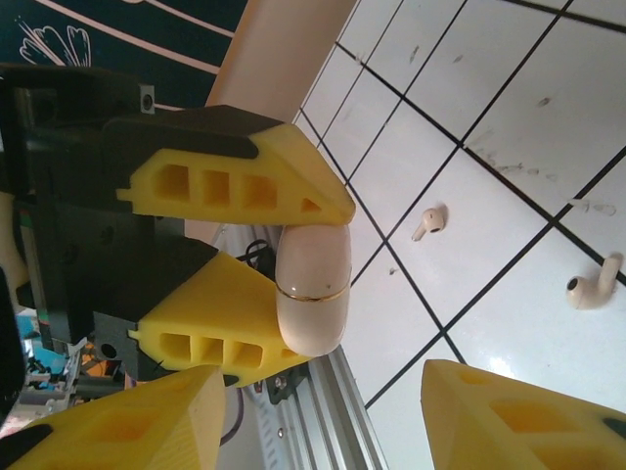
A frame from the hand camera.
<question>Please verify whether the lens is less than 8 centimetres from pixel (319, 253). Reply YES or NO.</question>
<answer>NO</answer>
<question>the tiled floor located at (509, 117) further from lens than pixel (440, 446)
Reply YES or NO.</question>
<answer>YES</answer>
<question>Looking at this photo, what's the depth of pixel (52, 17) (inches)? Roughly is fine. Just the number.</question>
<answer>19</answer>
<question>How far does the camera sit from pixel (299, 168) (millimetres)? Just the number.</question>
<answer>108</answer>
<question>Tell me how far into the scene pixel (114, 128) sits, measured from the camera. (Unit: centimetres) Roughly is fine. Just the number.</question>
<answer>10</answer>
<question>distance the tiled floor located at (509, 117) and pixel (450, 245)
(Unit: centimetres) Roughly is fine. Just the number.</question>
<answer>10</answer>
